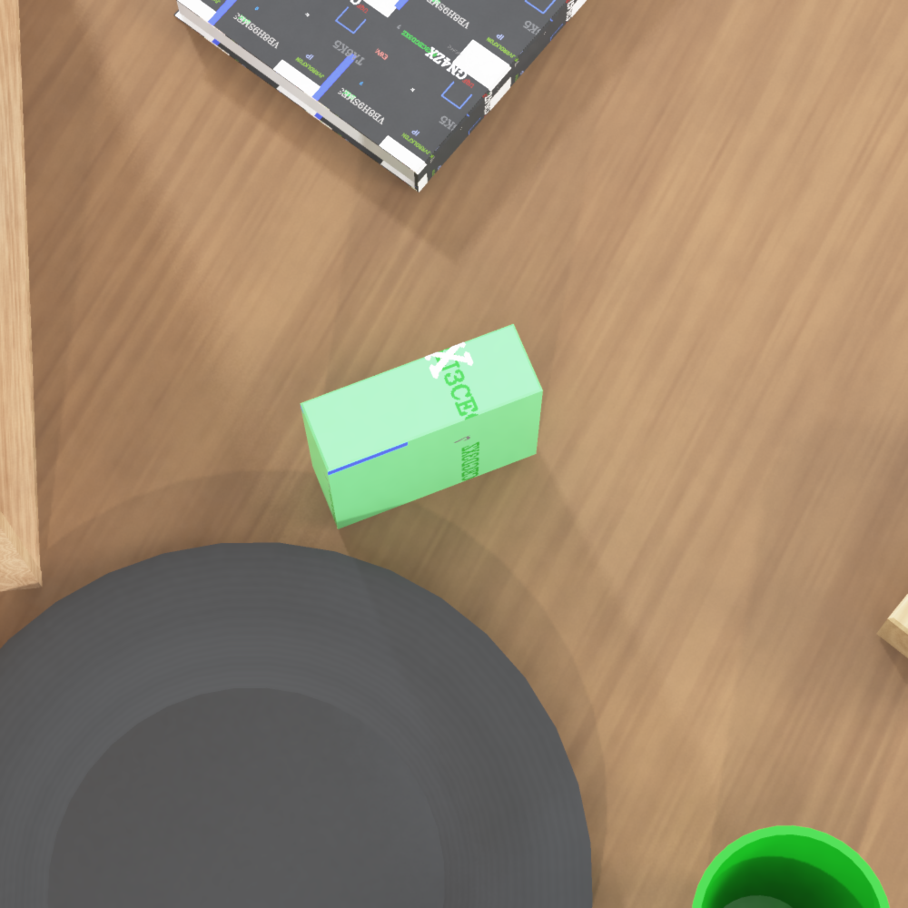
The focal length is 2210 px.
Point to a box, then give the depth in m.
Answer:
(424, 426), 0.800 m

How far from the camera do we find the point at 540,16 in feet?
3.009

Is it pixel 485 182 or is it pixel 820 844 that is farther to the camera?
pixel 485 182

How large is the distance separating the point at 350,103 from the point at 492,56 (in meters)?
0.062

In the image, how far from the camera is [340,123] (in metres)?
0.913

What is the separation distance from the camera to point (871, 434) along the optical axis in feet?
2.880

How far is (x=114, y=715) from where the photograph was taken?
0.836 meters

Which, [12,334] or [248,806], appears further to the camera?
[12,334]

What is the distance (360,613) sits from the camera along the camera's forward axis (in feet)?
2.759

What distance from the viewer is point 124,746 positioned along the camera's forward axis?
0.834m

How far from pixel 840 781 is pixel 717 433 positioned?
14.5cm

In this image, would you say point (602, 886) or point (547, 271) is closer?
point (602, 886)

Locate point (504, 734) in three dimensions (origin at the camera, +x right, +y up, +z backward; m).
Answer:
(0.019, -0.105, -0.826)

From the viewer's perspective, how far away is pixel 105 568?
2.824 feet

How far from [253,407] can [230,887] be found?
7.51 inches

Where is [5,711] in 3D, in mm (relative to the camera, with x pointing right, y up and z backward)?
(-168, -97, -829)

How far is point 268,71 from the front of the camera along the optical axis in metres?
0.922

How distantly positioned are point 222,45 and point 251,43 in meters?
0.023
